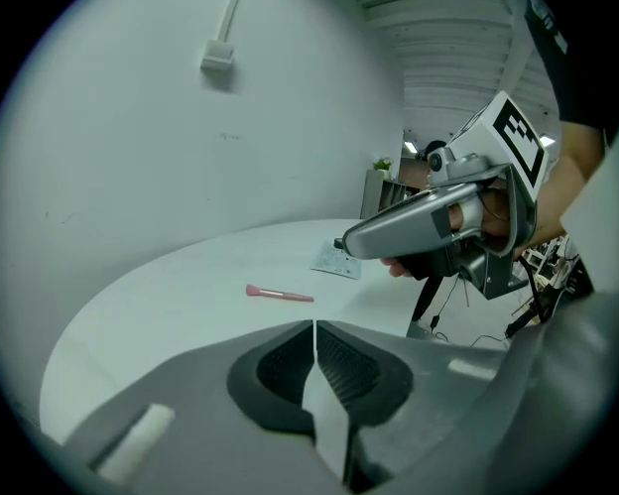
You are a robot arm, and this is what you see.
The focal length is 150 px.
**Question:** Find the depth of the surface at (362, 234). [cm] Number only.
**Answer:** 10.2

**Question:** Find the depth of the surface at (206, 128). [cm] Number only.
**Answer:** 30.3

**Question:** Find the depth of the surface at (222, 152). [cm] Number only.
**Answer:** 36.5

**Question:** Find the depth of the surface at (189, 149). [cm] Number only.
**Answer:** 29.8

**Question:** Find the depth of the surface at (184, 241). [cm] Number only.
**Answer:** 37.3

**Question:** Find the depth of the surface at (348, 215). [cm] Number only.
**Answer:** 99.5

